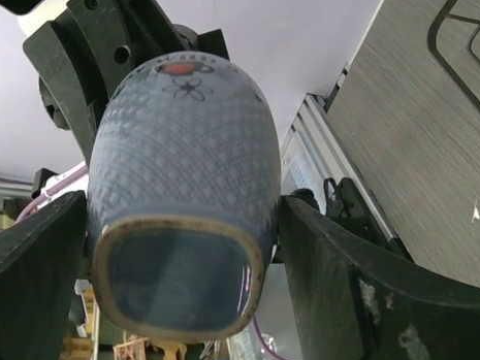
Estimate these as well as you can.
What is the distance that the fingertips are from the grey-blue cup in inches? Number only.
1.5
